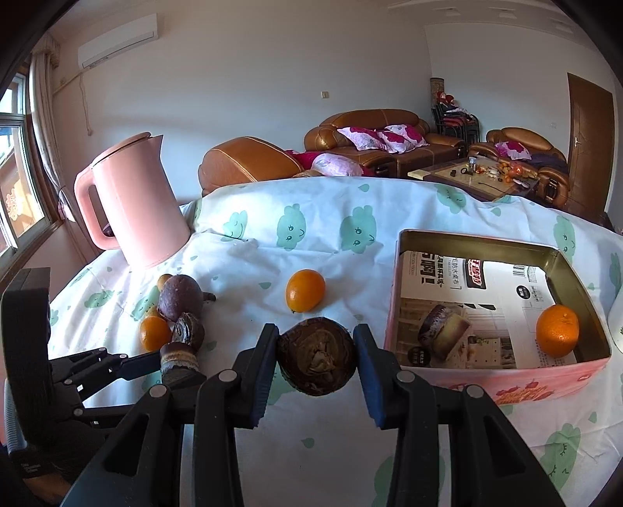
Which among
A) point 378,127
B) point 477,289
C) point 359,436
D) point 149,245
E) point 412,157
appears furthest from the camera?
point 378,127

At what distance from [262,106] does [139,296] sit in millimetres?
2414

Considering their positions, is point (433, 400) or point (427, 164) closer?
point (433, 400)

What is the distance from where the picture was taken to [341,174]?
48.26 inches

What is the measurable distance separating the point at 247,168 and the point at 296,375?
1.168 metres

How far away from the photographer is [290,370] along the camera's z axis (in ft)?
0.330

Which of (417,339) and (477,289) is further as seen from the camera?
(477,289)

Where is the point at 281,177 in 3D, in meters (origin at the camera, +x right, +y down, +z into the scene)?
(-0.159, -0.446, 1.104)

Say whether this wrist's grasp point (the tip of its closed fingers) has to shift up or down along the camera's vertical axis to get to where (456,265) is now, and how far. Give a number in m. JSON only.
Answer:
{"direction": "up", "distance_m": 0.040}

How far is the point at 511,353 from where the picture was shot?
0.136m

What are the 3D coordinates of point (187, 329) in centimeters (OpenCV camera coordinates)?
(-10.9, 5.2, 18.1)

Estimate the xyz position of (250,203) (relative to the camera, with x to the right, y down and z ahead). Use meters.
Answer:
(-0.096, -0.097, 0.342)

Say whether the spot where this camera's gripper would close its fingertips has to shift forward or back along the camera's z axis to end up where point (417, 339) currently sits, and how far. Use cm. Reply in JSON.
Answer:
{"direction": "forward", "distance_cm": 4.4}

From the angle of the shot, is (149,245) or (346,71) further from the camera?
(346,71)

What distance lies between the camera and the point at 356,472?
4.04 inches

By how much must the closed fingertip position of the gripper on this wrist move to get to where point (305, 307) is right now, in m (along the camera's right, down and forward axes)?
(-0.009, -0.002, 0.080)

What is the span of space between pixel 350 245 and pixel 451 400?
0.746ft

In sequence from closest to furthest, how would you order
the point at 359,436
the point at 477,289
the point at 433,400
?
the point at 433,400
the point at 359,436
the point at 477,289

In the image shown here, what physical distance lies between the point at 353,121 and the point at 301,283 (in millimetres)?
2732

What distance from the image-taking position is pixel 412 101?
2919 millimetres

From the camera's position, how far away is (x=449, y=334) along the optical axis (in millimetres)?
138

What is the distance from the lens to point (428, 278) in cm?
21.9

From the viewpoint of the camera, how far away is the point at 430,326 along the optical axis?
0.487 feet

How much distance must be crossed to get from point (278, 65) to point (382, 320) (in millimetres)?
2741

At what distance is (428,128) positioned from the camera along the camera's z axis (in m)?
2.853

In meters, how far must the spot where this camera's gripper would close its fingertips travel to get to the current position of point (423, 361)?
0.091

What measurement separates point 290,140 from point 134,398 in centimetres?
266.8
